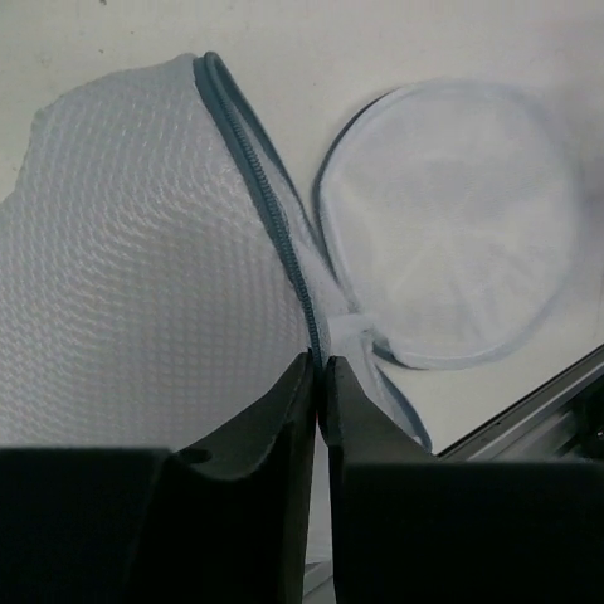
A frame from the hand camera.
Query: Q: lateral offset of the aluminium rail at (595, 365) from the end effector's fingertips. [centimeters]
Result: 22.3 centimeters right or so.
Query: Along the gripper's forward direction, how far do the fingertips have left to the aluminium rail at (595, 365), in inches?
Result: 5.9 inches from the fingertips.
